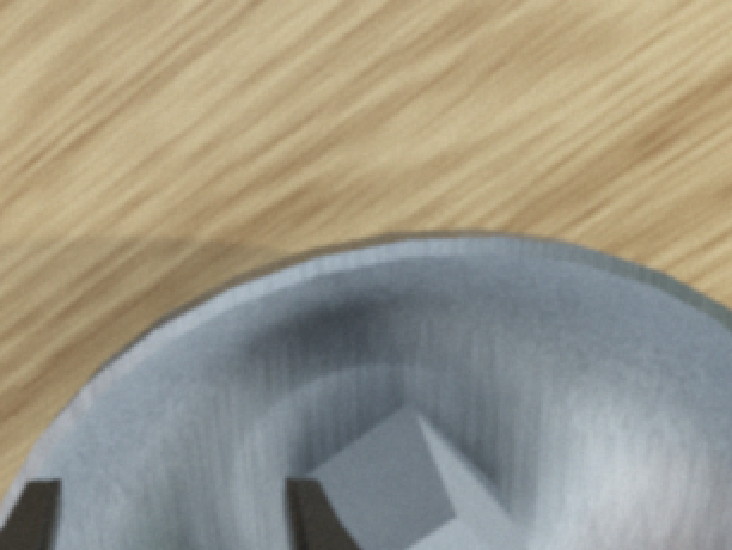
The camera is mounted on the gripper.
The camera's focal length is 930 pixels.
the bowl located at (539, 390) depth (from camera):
222 mm
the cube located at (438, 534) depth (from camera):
187 mm
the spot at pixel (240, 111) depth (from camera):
181 mm
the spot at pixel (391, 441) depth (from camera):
212 mm
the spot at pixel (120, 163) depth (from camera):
181 mm
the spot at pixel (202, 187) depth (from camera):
187 mm
